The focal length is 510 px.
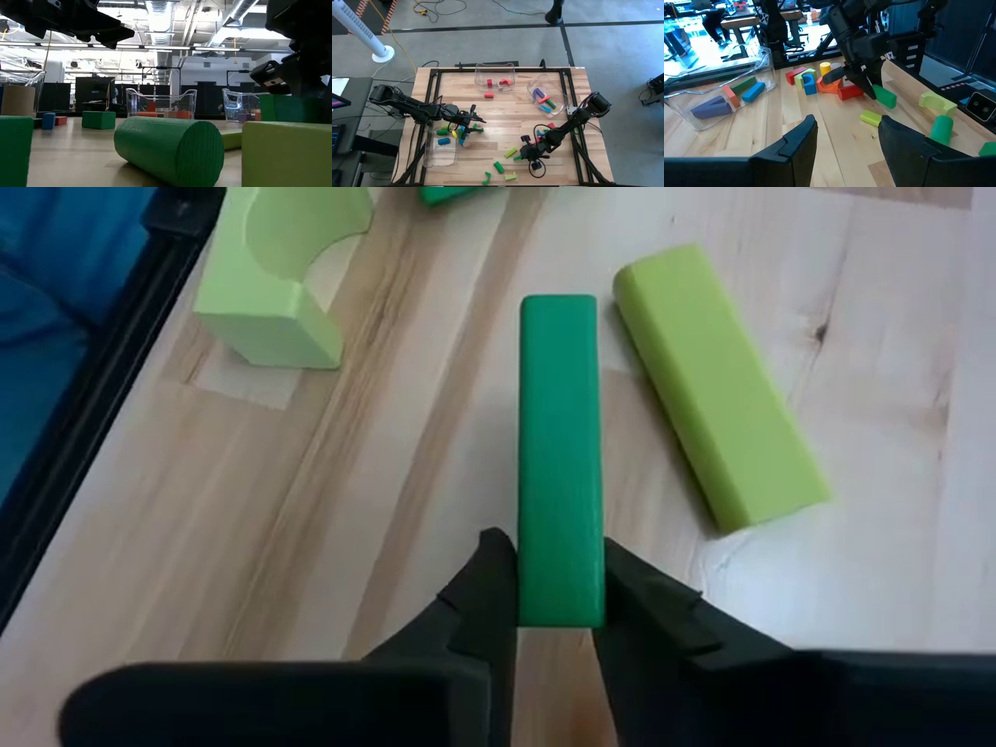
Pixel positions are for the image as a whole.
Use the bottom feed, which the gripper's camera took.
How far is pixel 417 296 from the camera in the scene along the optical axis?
15.6cm

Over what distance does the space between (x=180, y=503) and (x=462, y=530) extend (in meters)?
0.085

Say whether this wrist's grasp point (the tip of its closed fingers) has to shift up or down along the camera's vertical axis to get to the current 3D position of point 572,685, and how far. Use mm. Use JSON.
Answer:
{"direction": "down", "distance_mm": 34}

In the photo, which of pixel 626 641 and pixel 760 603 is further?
pixel 760 603

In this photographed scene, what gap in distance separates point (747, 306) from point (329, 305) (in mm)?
126

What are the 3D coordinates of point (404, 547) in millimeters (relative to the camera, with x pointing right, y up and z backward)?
(-27, -21, -135)

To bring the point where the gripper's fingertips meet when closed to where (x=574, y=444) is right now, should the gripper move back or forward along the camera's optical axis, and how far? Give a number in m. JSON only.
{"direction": "back", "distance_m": 0.022}

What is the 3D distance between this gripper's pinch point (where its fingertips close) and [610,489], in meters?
0.033

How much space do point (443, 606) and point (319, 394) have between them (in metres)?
0.101

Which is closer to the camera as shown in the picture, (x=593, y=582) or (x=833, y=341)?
(x=593, y=582)

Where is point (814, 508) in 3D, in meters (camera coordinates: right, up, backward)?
(0.078, -0.010, -0.127)

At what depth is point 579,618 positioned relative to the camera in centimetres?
8.1

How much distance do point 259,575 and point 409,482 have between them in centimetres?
4.8

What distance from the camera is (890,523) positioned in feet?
0.406

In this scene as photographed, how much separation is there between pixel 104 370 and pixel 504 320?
0.426 feet

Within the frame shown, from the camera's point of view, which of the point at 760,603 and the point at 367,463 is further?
the point at 367,463

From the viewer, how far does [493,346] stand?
0.149 meters

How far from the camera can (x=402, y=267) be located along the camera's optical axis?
16.0 cm

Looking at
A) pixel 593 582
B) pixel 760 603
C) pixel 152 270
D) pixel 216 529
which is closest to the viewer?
pixel 593 582

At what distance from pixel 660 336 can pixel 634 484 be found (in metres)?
0.039

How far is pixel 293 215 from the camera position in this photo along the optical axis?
0.141 m

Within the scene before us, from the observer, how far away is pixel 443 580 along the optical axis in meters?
0.132

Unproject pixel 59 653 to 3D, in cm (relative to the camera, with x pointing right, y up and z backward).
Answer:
(-12.3, -5.0, -13.8)

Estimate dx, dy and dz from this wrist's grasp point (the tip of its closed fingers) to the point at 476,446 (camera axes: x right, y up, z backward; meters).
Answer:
(-0.019, 0.025, -0.032)

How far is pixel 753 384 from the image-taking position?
123 mm

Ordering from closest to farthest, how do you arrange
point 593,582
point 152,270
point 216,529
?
point 593,582 → point 216,529 → point 152,270

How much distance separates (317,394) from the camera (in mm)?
151
